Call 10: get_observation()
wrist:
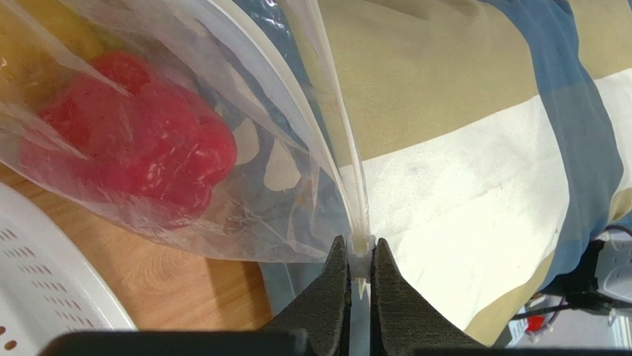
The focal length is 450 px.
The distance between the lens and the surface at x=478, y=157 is 12 inches.
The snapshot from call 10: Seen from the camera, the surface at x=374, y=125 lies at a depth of 11 inches.
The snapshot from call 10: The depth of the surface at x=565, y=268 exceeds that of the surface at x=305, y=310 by 13 inches.
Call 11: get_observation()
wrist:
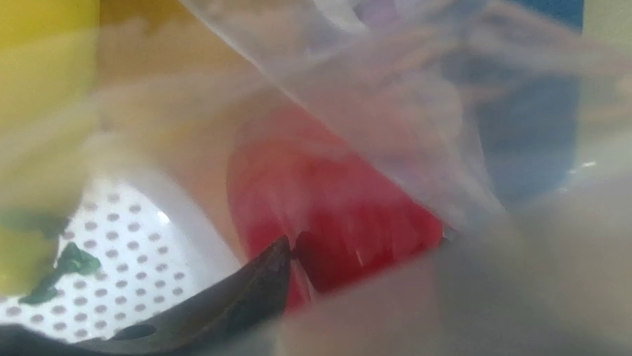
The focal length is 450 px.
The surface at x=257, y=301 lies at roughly 4 inches from the camera.
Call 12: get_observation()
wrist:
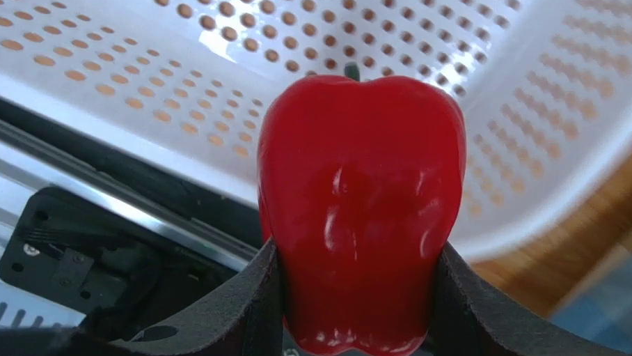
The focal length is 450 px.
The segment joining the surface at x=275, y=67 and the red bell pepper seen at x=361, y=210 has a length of 6 inches.
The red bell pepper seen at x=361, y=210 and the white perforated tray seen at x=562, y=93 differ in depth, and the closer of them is the red bell pepper.
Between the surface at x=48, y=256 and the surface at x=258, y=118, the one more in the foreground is the surface at x=258, y=118.
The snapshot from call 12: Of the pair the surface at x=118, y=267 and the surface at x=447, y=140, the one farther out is the surface at x=118, y=267.
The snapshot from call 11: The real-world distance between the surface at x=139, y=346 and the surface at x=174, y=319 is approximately 1 inch.
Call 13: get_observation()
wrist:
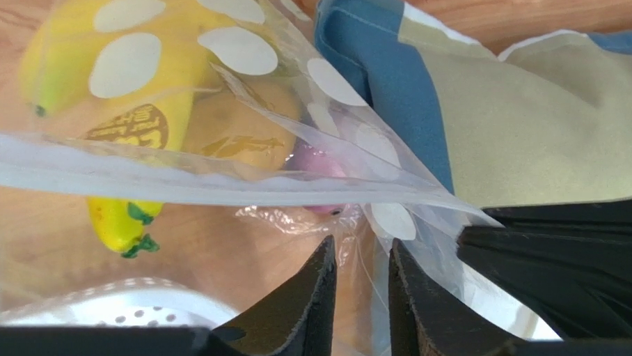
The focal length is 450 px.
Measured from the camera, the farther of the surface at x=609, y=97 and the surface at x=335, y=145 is the surface at x=609, y=97.
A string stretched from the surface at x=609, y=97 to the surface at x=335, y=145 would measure 9 inches.
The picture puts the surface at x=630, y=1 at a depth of 17 inches.
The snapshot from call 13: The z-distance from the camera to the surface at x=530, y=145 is 10 inches.
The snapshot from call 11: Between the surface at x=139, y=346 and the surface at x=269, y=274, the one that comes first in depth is the surface at x=139, y=346.
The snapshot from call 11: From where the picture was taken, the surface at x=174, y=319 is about 3 inches away.
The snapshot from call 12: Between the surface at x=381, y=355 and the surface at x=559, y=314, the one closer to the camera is the surface at x=381, y=355.
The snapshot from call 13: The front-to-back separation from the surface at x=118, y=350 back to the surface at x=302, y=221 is 12 inches.
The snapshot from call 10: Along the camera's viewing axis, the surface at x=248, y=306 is 15 inches out.
